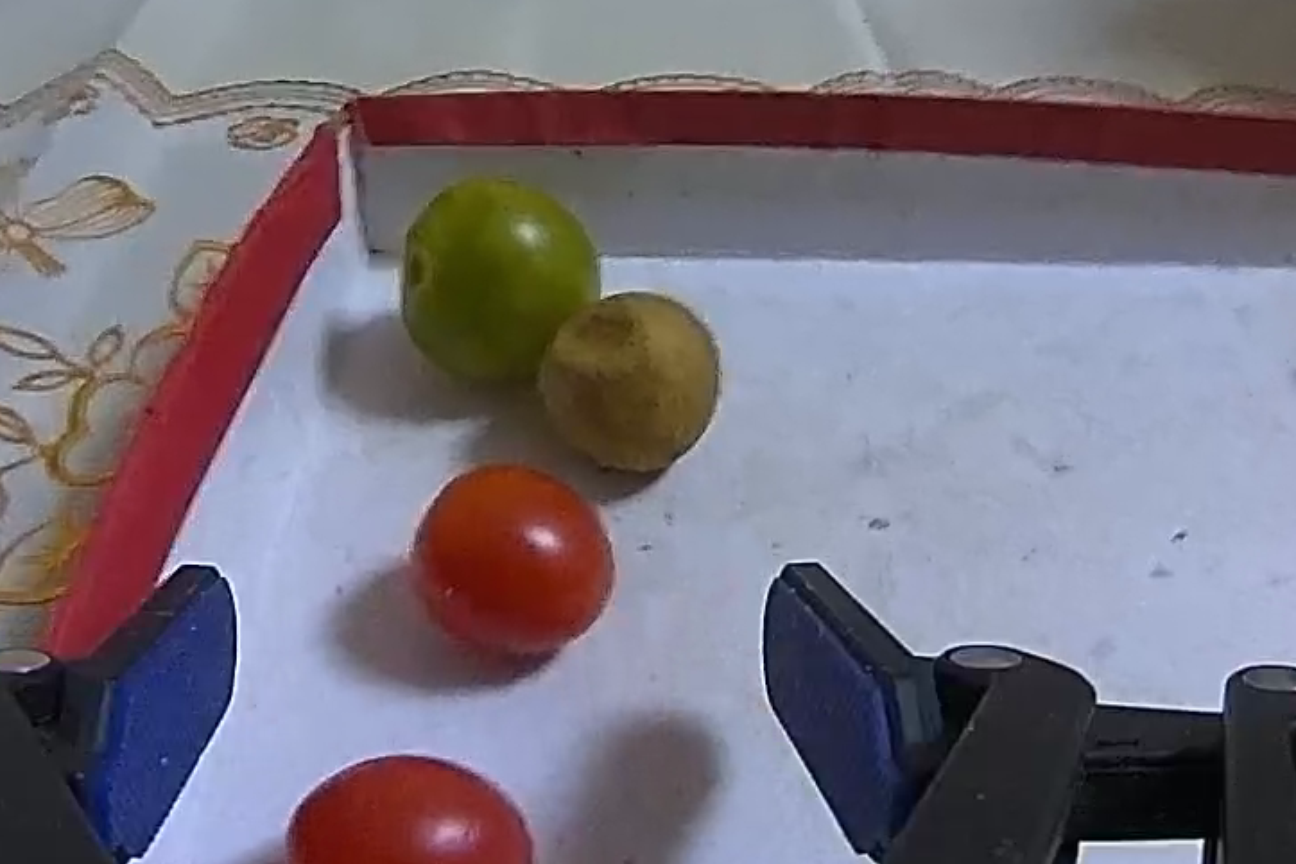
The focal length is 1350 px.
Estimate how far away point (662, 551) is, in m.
0.20
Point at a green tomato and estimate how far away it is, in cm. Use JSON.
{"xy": [499, 264], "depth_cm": 21.5}
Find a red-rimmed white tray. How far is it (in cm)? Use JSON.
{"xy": [1056, 377], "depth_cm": 22.6}
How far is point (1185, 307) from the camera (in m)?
0.24
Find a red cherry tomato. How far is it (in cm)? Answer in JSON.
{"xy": [409, 863], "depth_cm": 13.3}
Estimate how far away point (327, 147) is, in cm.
24.2
